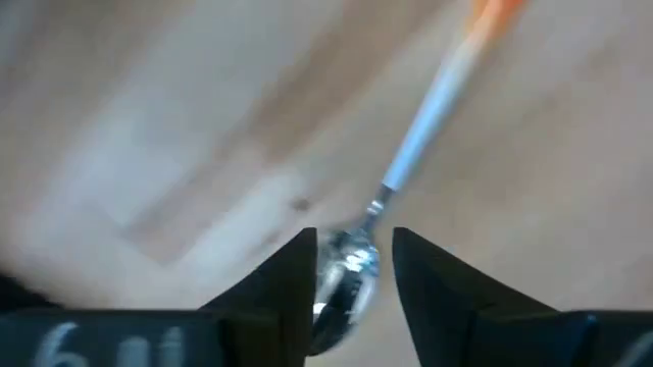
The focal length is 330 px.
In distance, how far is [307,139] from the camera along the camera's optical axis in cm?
11.8

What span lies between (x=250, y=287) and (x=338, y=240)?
0.242ft

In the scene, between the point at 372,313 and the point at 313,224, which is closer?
the point at 313,224

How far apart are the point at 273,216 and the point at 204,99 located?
5.0cm

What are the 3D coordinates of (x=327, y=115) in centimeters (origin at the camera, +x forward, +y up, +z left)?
(11.5, 2.5, 0.1)

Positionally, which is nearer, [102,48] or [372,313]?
[102,48]

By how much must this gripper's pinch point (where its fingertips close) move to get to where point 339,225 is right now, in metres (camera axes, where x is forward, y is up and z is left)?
(0.024, 0.003, 0.006)

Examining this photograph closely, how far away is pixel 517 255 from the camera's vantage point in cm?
14.0

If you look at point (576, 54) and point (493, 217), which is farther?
point (493, 217)

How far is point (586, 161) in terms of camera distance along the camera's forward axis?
0.401ft

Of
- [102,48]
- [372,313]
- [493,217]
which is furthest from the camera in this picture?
[372,313]

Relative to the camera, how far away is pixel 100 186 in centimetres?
12.6

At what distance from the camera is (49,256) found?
140 mm

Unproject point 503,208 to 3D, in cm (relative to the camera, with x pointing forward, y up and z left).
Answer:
(13.0, -0.9, -6.9)

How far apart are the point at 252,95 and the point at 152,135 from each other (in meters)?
0.040

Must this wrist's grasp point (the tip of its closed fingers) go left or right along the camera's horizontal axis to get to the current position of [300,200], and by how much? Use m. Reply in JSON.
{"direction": "left", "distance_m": 0.021}

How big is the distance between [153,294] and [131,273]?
0.014m

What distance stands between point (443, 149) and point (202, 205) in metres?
0.094

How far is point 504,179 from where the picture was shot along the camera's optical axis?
0.411ft

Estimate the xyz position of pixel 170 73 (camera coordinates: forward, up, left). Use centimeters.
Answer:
(10.9, 3.7, 5.2)

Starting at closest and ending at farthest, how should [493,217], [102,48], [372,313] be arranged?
[102,48]
[493,217]
[372,313]

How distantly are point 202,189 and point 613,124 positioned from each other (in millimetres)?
152

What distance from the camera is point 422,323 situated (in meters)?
0.082

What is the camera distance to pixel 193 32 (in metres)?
0.103

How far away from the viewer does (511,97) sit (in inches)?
4.42

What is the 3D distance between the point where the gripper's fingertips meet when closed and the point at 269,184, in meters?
0.041

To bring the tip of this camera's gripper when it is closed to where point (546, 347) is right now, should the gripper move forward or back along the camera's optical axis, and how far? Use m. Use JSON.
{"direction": "back", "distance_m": 0.067}
